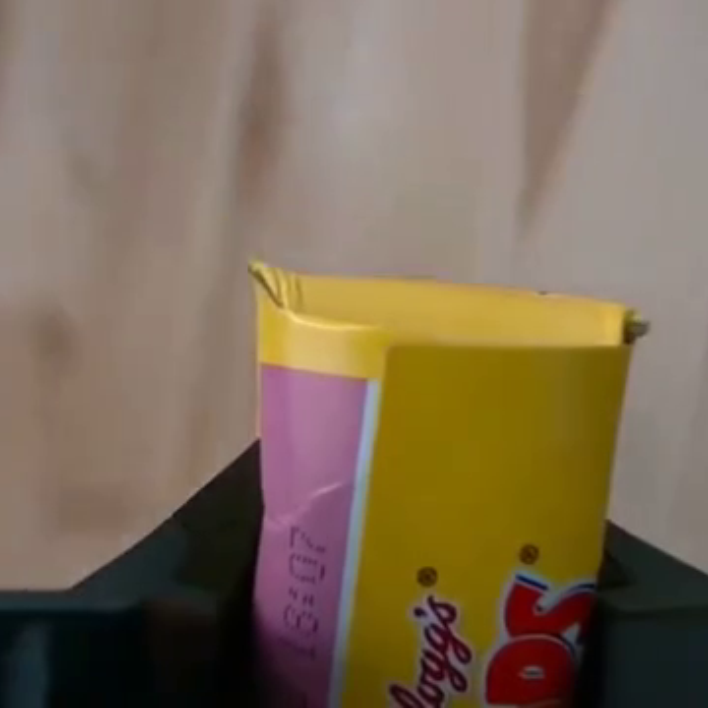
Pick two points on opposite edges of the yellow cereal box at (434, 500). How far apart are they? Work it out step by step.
Actual span ≈ 3.0 cm
Edges: (263, 484), (606, 517)
Apparent span = √((606 - 263)² + (517 - 484)²) = 345 px
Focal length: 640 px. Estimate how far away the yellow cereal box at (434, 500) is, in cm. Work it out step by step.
Distance = focal length · actual span / apparent span = 640 · 3.0 / 345 = 5.6 cm
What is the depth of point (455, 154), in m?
0.220
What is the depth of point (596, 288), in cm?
22.1
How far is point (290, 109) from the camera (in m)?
0.219
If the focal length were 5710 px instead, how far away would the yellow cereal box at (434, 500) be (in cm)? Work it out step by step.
Distance = focal length · actual span / apparent span = 5710 · 3.0 / 345 = 49.7 cm
